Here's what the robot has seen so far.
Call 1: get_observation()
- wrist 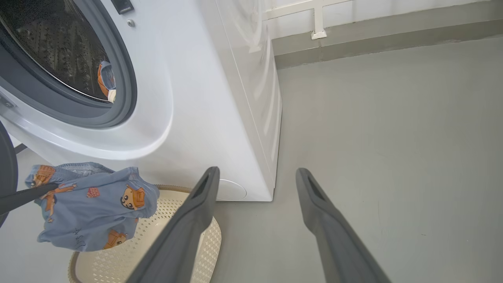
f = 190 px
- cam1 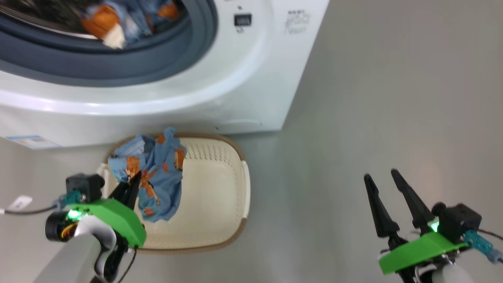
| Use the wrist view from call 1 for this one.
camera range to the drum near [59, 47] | 44 centimetres |
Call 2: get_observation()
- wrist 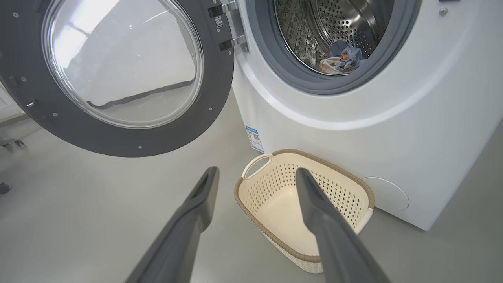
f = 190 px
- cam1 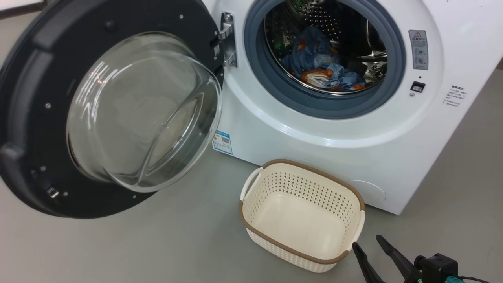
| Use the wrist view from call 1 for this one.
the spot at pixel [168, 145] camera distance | 35 centimetres |
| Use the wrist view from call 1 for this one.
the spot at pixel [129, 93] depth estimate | 30 centimetres |
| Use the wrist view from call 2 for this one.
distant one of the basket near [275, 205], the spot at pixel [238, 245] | the basket near [275, 205] |
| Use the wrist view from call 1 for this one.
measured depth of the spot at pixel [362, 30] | 87 centimetres |
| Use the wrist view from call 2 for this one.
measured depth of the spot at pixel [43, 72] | 32 centimetres |
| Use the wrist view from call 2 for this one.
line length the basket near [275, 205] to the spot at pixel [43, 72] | 59 centimetres |
